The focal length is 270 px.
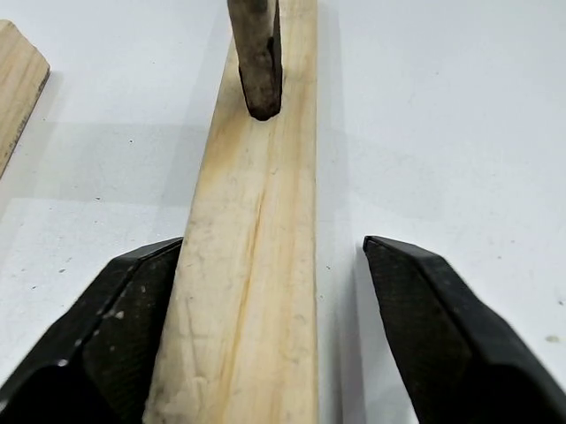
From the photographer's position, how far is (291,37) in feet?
0.370

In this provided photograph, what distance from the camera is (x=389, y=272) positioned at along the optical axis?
0.267 feet

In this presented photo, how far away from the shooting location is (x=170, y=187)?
0.117 meters

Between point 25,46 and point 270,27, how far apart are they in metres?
0.139

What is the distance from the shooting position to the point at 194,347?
0.068 meters

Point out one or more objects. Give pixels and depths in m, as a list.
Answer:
- leg (256,202): 0.084 m

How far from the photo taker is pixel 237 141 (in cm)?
9.3

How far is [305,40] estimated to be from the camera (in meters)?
0.112

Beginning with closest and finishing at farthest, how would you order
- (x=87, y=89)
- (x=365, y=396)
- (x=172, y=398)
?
1. (x=172, y=398)
2. (x=365, y=396)
3. (x=87, y=89)

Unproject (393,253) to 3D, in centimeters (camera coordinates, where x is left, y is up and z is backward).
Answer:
(-3.4, -0.7, -7.9)

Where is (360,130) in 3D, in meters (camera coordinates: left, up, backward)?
(-0.037, 0.046, -0.126)

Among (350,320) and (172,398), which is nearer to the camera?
(172,398)

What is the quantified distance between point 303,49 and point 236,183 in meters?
0.067

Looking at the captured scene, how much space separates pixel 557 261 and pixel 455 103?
0.267ft

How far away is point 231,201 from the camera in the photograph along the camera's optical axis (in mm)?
84

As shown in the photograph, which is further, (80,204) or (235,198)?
(80,204)

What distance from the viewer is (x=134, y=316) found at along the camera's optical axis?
6.5cm
